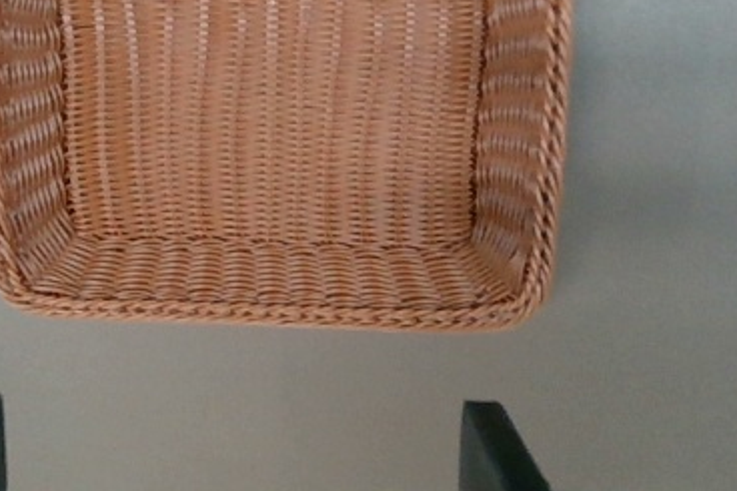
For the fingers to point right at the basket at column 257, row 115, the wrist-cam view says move up.
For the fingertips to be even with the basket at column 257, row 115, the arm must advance 36 centimetres.
